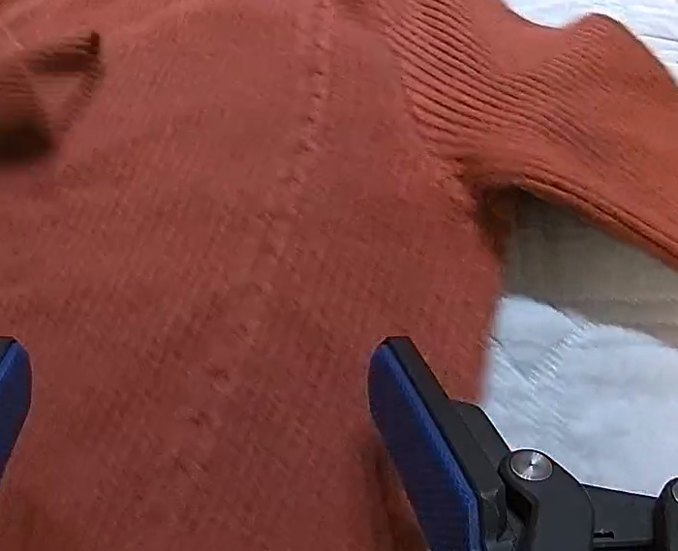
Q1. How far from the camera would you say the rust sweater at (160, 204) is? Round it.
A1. 7 inches

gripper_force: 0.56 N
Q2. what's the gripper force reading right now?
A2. The gripper force reads 0.56 N.

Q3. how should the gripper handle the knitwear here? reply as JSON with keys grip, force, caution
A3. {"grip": "pinch a fold of fabric between the fingers", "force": "gentle", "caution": "avoid snagging or stretching the knit"}

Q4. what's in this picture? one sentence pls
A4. A rust-colored knit garment with a ribbed sleeve lies on a pale quilted surface, with black and blue gripper fingers in the foreground.

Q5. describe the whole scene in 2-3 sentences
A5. A rust-orange knit garment fills most of the view, with a ribbed sleeve extending to the right. Beneath it is a whitish quilted fabric, with a beige patch showing under the sleeve. Two gripper fingers with blue pads come in from the bottom and left edges.

